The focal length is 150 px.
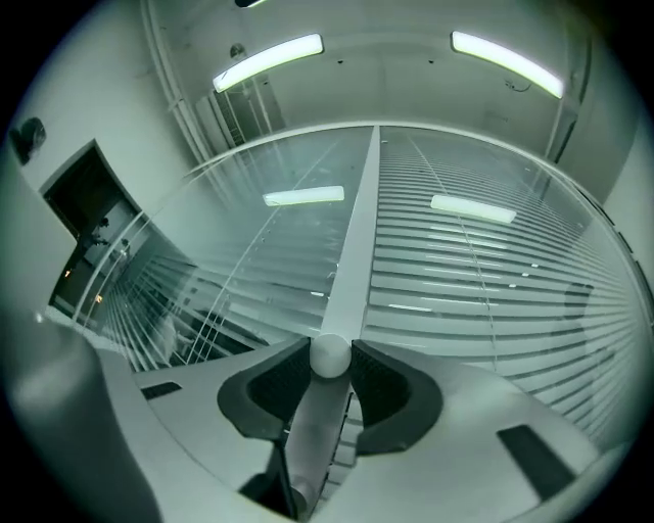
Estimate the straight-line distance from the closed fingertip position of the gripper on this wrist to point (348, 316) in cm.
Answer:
2.7

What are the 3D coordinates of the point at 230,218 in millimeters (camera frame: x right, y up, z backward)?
(-242, 109, -331)

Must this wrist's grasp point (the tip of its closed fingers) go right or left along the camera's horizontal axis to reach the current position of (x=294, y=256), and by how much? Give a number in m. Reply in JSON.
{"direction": "left", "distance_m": 0.043}

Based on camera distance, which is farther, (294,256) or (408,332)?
(294,256)

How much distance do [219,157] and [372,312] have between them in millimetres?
1895

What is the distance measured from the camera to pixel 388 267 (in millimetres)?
179

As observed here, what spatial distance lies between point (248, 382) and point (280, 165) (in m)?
0.64

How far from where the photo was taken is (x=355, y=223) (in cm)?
18.5

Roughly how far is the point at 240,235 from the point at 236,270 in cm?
8.9

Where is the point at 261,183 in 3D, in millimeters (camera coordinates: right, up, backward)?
(-215, 250, -430)

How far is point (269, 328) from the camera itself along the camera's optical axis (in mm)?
161

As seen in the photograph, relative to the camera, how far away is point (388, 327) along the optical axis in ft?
0.46

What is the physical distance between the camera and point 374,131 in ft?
2.03

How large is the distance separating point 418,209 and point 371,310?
193 millimetres

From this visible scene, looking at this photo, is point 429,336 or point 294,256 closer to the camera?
point 429,336

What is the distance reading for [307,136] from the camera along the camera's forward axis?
0.83m

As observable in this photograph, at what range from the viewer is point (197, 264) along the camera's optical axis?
0.25 m

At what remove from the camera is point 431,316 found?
0.442ft

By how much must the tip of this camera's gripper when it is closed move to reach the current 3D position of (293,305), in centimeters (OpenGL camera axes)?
(-3.4, 0.2, -6.7)

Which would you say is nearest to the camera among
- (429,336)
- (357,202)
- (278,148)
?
(429,336)

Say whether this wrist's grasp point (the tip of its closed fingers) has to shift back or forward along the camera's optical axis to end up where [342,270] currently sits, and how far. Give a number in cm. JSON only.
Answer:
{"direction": "forward", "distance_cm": 4.0}

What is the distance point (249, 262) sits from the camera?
22.9cm

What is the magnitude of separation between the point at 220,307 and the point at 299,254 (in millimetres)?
139

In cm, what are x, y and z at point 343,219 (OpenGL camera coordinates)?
(2.5, 7.3, -25.0)

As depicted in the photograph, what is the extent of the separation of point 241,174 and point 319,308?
0.69 m

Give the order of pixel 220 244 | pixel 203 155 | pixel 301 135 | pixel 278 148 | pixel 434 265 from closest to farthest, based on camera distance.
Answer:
pixel 434 265, pixel 220 244, pixel 278 148, pixel 301 135, pixel 203 155
